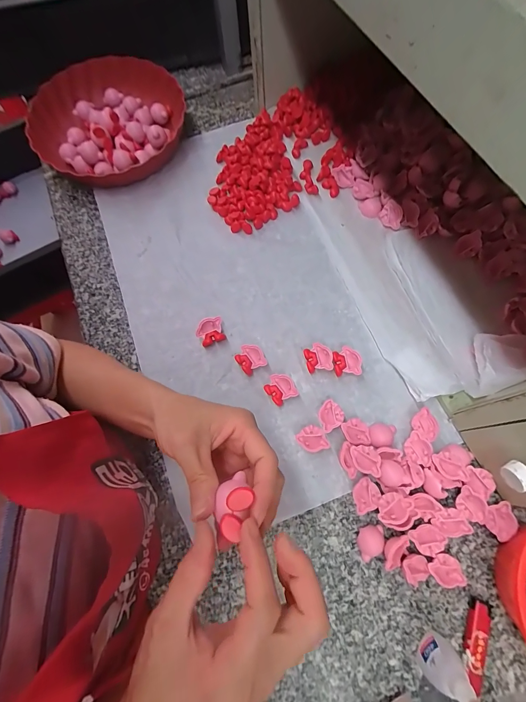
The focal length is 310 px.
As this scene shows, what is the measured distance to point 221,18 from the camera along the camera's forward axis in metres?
0.486

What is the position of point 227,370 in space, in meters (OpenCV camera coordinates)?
(-0.046, 0.025, 0.406)

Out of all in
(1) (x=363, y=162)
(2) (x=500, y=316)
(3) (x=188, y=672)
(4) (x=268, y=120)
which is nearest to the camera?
(3) (x=188, y=672)

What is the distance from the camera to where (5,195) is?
83.0cm

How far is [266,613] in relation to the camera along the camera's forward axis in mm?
161

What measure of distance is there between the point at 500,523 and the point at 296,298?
13.44 inches

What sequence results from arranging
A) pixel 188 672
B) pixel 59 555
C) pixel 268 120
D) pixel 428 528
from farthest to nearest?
1. pixel 268 120
2. pixel 428 528
3. pixel 59 555
4. pixel 188 672

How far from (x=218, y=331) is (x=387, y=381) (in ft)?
0.732

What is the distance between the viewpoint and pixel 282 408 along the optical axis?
0.386 metres

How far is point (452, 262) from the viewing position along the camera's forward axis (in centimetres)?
41.9

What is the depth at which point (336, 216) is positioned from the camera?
456 mm

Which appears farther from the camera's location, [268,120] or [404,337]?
[268,120]

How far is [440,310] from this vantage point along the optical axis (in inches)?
15.62

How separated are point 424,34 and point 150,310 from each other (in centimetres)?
37.9

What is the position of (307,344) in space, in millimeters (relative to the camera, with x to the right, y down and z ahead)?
(58, -8, 412)

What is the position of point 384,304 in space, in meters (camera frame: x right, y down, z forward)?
(0.159, -0.060, 0.411)

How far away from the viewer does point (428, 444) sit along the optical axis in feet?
1.147

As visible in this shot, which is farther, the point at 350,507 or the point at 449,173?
the point at 449,173

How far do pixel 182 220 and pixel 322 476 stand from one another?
0.409 m

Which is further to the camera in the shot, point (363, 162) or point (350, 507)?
point (363, 162)

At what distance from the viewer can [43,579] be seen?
19.9 centimetres

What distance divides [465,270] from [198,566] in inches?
17.62

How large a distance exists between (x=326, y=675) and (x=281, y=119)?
71.6 cm
